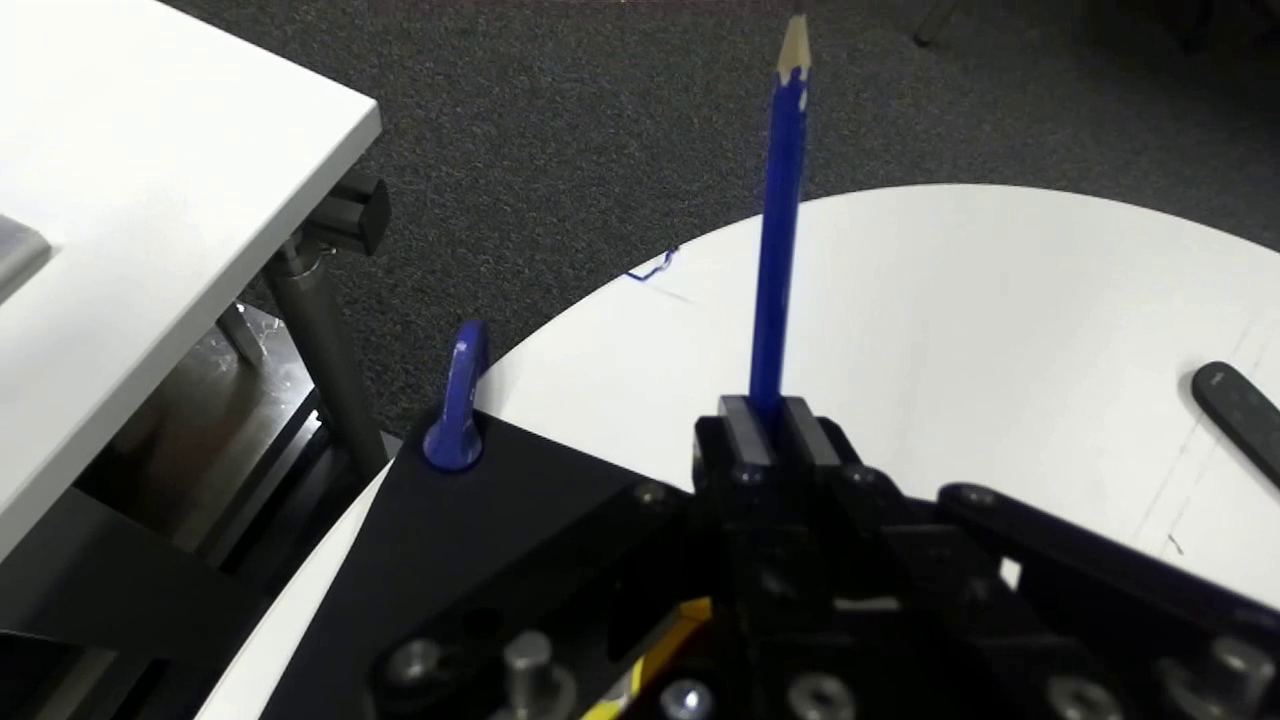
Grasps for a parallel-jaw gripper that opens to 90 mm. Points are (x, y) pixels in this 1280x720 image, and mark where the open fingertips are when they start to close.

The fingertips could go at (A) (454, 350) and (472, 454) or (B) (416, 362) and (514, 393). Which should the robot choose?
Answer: B

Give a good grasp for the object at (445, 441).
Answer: [[426, 390], [499, 409]]

